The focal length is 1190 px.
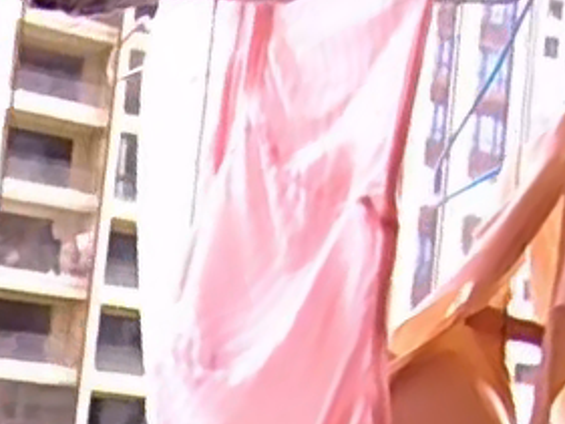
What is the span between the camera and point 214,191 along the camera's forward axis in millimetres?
595

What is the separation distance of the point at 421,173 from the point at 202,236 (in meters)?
0.228

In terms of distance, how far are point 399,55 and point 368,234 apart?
8.3 cm

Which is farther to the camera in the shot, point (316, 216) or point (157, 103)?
point (157, 103)

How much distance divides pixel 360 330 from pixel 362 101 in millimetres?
109

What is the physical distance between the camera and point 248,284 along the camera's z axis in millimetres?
567

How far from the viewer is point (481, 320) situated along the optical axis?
26.82 inches

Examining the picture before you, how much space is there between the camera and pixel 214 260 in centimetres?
57.6

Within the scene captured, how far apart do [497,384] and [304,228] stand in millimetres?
177

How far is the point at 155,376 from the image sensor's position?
1.896 feet

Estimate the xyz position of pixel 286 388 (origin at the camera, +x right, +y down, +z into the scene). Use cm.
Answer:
(0.2, 8.0, 53.5)

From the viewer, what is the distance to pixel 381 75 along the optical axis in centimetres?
55.4

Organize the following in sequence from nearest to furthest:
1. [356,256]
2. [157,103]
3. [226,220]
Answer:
1. [356,256]
2. [226,220]
3. [157,103]

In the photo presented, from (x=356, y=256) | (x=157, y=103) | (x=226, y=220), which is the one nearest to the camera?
(x=356, y=256)

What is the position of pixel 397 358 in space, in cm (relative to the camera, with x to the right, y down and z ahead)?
(5.9, 7.6, 61.4)

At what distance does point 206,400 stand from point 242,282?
0.060 meters

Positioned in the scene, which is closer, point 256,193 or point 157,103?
point 256,193

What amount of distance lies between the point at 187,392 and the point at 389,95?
0.167m

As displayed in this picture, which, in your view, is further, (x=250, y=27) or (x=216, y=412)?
(x=250, y=27)

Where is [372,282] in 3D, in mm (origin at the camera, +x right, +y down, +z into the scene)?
(40, 32, 528)

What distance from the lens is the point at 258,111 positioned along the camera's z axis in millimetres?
603

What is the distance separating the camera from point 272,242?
0.572 m

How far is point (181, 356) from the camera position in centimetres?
56.4
